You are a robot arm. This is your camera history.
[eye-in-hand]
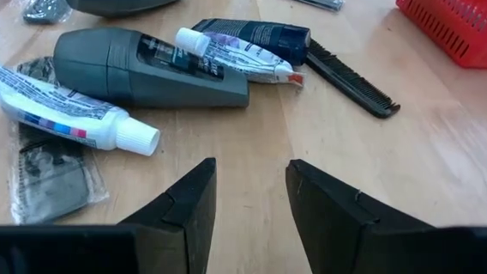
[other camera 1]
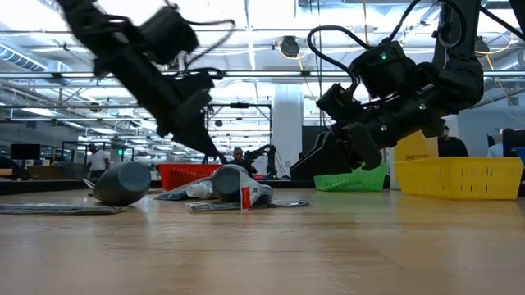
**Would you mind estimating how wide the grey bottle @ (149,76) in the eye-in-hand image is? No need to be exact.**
roughly 4 centimeters

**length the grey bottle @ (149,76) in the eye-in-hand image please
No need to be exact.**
11 centimeters end to end.

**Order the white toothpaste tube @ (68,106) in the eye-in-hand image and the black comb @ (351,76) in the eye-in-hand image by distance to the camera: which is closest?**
The white toothpaste tube is the nearer one.

